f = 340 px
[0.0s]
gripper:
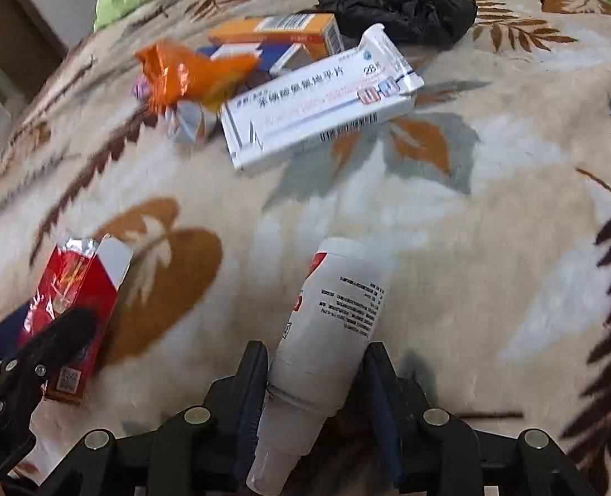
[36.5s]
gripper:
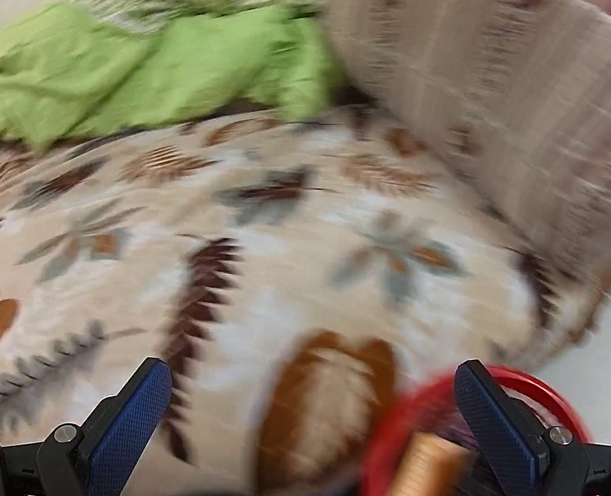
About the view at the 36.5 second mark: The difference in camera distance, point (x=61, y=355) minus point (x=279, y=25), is -46 centimeters.
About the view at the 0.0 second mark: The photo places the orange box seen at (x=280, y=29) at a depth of 20 centimeters.
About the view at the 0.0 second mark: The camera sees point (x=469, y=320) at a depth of 13 centimeters.
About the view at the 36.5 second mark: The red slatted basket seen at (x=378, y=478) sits 18 centimeters from the camera.
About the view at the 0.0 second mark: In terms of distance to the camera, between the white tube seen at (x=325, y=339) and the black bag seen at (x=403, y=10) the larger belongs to the black bag.
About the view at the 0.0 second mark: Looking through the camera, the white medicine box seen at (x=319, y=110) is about 19 centimeters away.
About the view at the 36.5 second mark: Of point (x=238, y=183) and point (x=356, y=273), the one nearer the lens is point (x=356, y=273).
